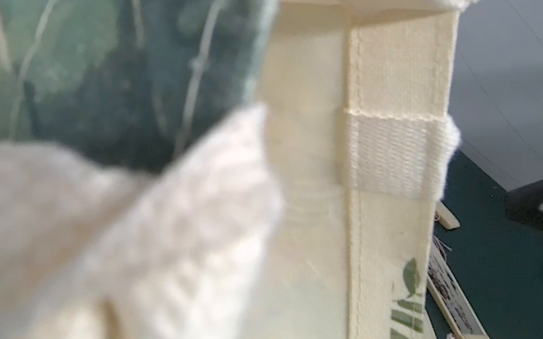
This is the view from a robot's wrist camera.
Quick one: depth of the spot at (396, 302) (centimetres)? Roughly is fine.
Looks like 23 centimetres.

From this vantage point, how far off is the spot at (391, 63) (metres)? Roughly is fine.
0.19 metres.

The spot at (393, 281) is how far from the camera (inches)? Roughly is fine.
The spot at (393, 281) sits about 9 inches away.

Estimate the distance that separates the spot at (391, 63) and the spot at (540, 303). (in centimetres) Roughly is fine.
About 55 centimetres, straight-line.

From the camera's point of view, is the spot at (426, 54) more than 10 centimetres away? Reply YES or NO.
YES

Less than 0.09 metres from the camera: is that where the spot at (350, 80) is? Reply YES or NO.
NO

